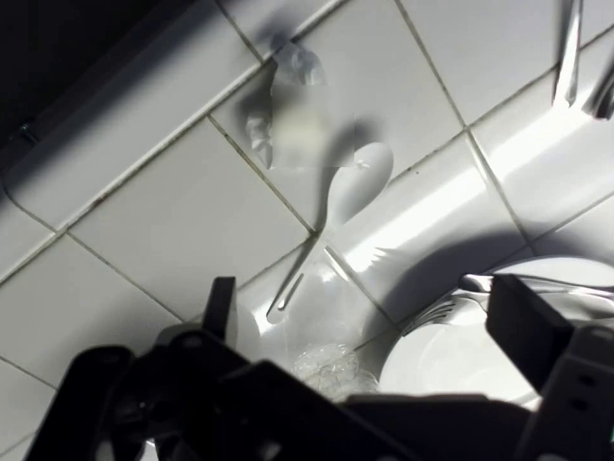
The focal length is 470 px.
Question: If I'm looking through this camera, how far away is the white spoon at (355, 187)? A rough figure will do.
Answer: approximately 28 centimeters

Question: Tell me the distance between the camera and the spot at pixel (219, 160). A rough figure will do.
Answer: approximately 26 centimeters

Question: Distance from camera: which is greater, the tabletop at (183, 217) or the plate at (453, 365)?
Answer: the plate

Question: Find out if the spot at pixel (411, 417) is farther than 20 centimeters from the camera
Return a boolean.
Answer: false

Question: Which of the two, the spot at pixel (455, 154) or the spot at pixel (447, 255), is further from the camera?
Answer: the spot at pixel (447, 255)

Question: What's the camera's distance to the spot at pixel (375, 111)? A rough figure will do.
Answer: approximately 27 centimeters

